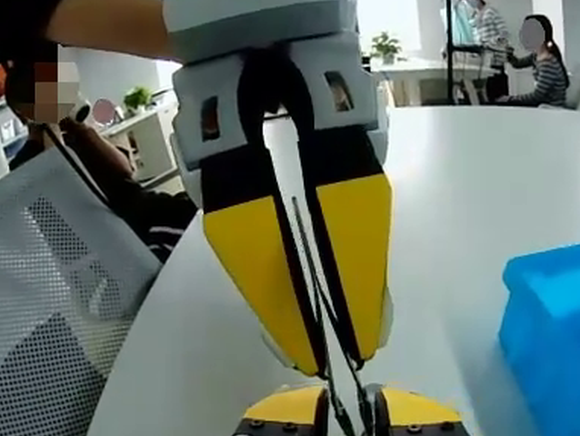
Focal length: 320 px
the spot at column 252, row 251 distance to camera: 80 millimetres.
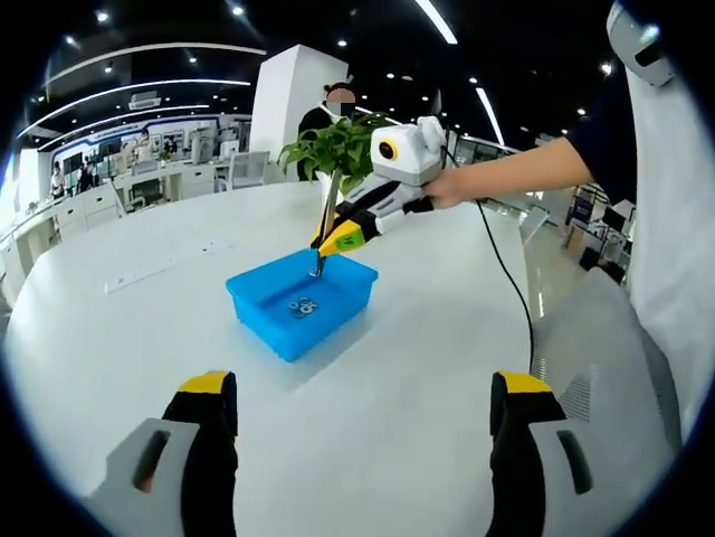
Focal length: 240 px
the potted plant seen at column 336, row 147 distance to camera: 590 millimetres.
